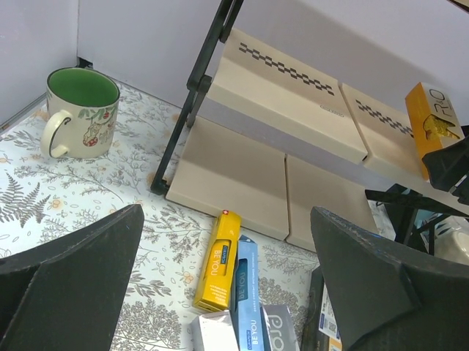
**Is the gap between the fingertips and the blue carton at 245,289 smaller than 60cm? (Y/N)**
Y

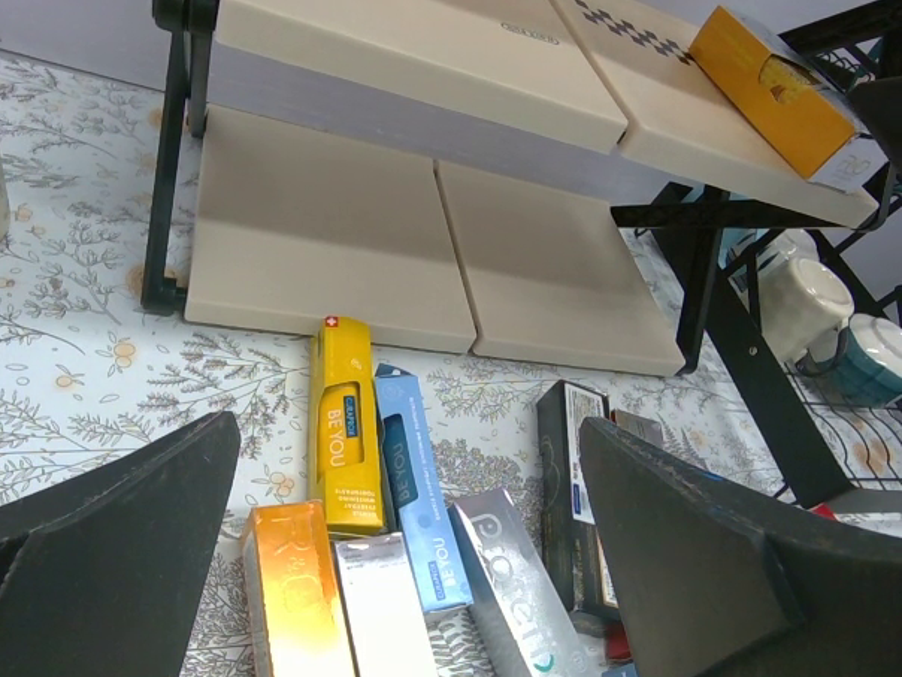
**Is the gap between the fingertips and the orange carton at 299,632 smaller than 40cm? (Y/N)**
Y

